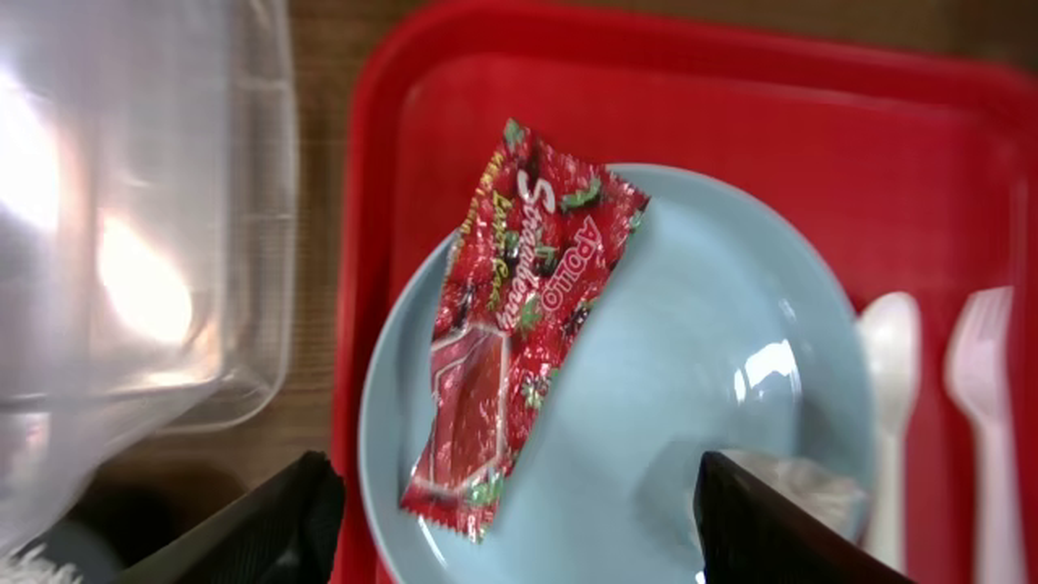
**Question:** Estimate the red wrapper's real width, not how big it looks in the image.
**Answer:** Around 1.8 inches.

**Question:** Give me the depth of the light-blue plate.
**Answer:** Around 8.0 inches.

**Question:** How long is the red wrapper in reality?
**Answer:** Around 5.1 inches.

